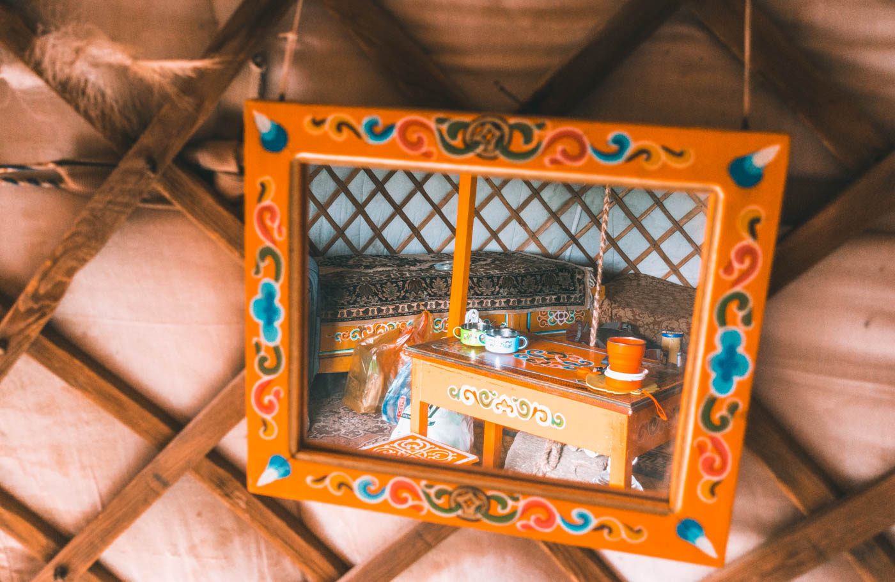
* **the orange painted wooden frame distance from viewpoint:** 650 mm
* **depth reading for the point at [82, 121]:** 769 mm
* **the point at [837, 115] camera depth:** 672 mm
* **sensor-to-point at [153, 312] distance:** 815 mm
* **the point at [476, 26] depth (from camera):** 707 mm
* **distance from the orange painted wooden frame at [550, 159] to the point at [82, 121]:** 486 mm
